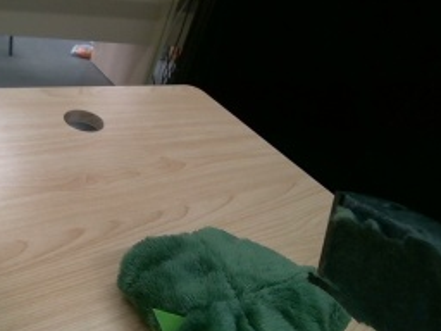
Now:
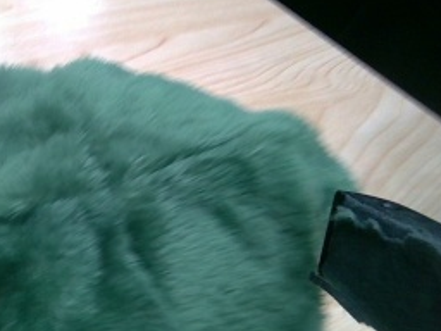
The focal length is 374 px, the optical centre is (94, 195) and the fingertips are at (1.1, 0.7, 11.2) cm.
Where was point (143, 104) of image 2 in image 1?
[245, 258]
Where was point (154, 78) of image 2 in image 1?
[247, 243]
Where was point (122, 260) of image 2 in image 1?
[246, 328]
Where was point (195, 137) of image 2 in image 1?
[272, 277]
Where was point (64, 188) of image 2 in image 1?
[220, 296]
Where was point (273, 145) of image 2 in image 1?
[306, 283]
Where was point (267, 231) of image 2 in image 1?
[305, 321]
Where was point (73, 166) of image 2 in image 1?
[222, 287]
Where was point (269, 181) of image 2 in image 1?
[305, 298]
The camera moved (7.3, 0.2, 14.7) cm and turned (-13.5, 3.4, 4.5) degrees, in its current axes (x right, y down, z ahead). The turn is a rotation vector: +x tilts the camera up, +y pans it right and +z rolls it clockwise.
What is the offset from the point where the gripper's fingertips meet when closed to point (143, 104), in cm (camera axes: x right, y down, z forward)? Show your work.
In image 1: (245, 258)
Lens distortion: small
With the camera's turn undone = (245, 258) rotated by (13.5, -3.4, -4.5) degrees = (220, 158)
Disparity in x = 220 − 143 = 77 px
Pixels from centre = 220 − 94 = 126 px
Depth = (focal length × move right − pixels from centre × move ahead) / disparity = (374 × 7.3 − 126 × 14.7) / 77 = (2730.2 − 1852.2) / 77 = 878 / 77 = 11.4 cm
Right of the camera = (x − centre x) × depth / focal length = (143 − 94) × 11.4 / 374 = 1.5 cm
Down from the camera = (y − centre y) × depth / focal length = (104 − 195) × 11.4 / 374 = -2.8 cm
From the fingertips = (right, down, depth) − fingertips = (1.5, -2.8, 11.4) − (1.1, 0.7, 11.2) = (0.4, -3.5, 0.2) cm
Between the fingers? no
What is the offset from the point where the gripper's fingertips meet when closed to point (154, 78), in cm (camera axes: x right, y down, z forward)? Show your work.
In image 1: (247, 243)
Lens distortion: small
With the camera's turn undone = (247, 243) rotated by (13.5, -3.4, -4.5) degrees = (222, 143)
Disparity in x = 222 − 154 = 68 px
Pixels from centre = 222 − 94 = 128 px
Depth = (focal length × move right − pixels from centre × move ahead) / disparity = (374 × 7.3 − 128 × 14.7) / 68 = (2730.2 − 1881.6) / 68 = 848.6 / 68 = 12.5 cm
Right of the camera = (x − centre x) × depth / focal length = (154 − 94) × 12.5 / 374 = 2.0 cm
Down from the camera = (y − centre y) × depth / focal length = (78 − 195) × 12.5 / 374 = -3.9 cm
From the fingertips = (right, down, depth) − fingertips = (2.0, -3.9, 12.5) − (1.1, 0.7, 11.2) = (0.9, -4.6, 1.3) cm
Between the fingers? no
